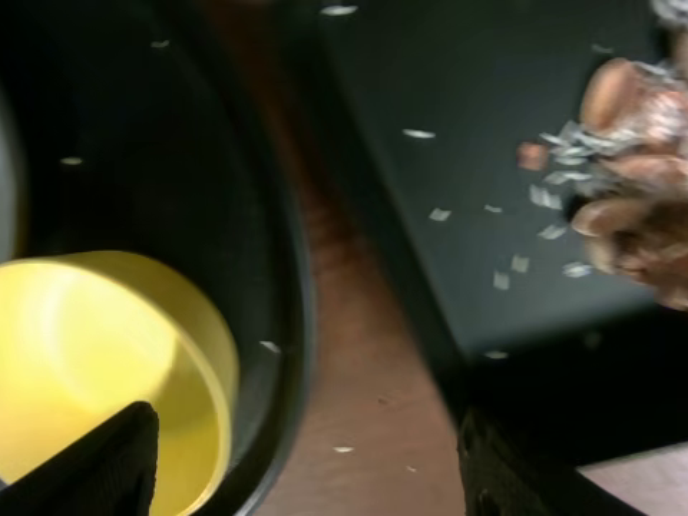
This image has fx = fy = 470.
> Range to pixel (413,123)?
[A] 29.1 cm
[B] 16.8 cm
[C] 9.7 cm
[B]
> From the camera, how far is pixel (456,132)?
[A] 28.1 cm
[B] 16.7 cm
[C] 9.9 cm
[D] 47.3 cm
[B]
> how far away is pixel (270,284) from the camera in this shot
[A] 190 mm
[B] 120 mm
[A]
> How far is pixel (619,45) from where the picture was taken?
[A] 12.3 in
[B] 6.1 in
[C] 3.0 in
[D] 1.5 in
[B]
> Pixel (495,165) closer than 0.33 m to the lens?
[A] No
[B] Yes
[B]
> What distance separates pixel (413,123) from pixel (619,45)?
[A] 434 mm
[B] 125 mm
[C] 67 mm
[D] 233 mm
[C]
